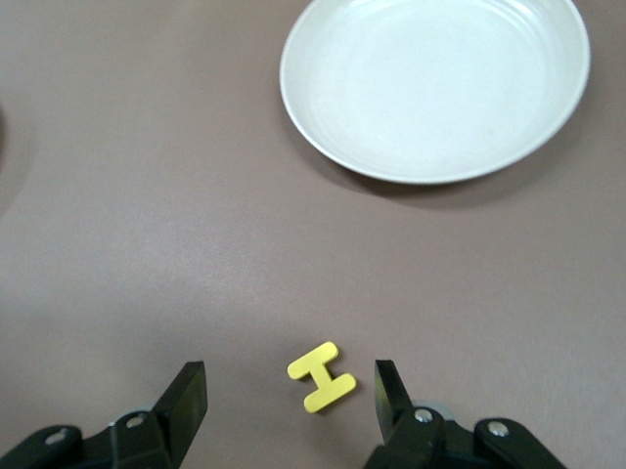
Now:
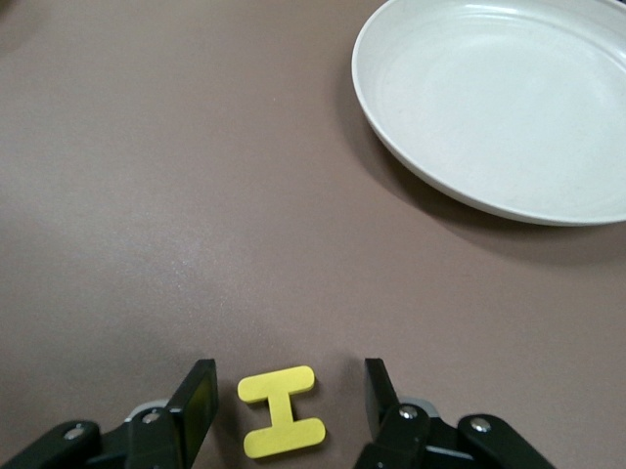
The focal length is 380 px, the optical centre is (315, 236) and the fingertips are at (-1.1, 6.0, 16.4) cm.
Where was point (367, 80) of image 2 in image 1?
[300, 101]
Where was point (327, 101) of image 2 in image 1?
[275, 128]
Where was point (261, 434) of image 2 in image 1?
[313, 395]
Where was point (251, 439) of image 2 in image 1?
[308, 400]
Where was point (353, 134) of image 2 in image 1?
[304, 149]
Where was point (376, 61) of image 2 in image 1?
[303, 80]
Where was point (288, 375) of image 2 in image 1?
[318, 352]
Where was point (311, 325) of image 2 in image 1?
[323, 313]
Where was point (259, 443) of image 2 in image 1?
[314, 401]
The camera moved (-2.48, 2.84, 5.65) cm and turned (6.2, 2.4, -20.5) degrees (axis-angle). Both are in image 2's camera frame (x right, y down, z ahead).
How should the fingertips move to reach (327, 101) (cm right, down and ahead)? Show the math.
Same point in image 1: (275, 128)
Lens distortion: small
Without the rotation = (275, 128) rotated by (-6.2, -2.4, 20.5) degrees = (293, 160)
Disparity in y = 160 - 101 = 59 px
Pixels from centre = 160 - 236 = -76 px
Depth = (focal length · move down - pixels from centre · move ahead) / disparity = (380 · 2.84 - (-76) · 5.65) / 59 = (1079.2 - (-429.4)) / 59 = 1508.6 / 59 = 25.6 cm
Right of the camera = (x - centre x) · depth / focal length = (327 - 315) · 25.6 / 380 = 0.8 cm
Down from the camera = (y - centre y) · depth / focal length = (101 - 236) · 25.6 / 380 = -9.1 cm
From the fingertips = (right, down, depth) - fingertips = (0.8, -9.1, 25.6) - (-1.1, 6.0, 16.4) = (1.9, -15.1, 9.2) cm
Between the fingers? no
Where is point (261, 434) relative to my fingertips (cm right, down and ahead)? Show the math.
Same point in image 1: (313, 395)
Lens distortion: small
Without the rotation = (313, 395) rotated by (-6.2, -2.4, 20.5) degrees = (231, 431)
Disparity in x = 231 - 261 = -30 px
Pixels from centre = 231 - 315 = -84 px
Depth = (focal length · move right - pixels from centre · move ahead) / disparity = (380 · (-2.48) - (-84) · 5.65) / (-30) = (-942.4 - (-474.6)) / (-30) = -467.8 / (-30) = 15.6 cm
Right of the camera = (x - centre x) · depth / focal length = (261 - 315) · 15.6 / 380 = -2.2 cm
Down from the camera = (y - centre y) · depth / focal length = (434 - 236) · 15.6 / 380 = 8.1 cm
From the fingertips = (right, down, depth) - fingertips = (-2.2, 8.1, 15.6) - (-1.1, 6.0, 16.4) = (-1.1, 2.1, -0.8) cm
Between the fingers? no
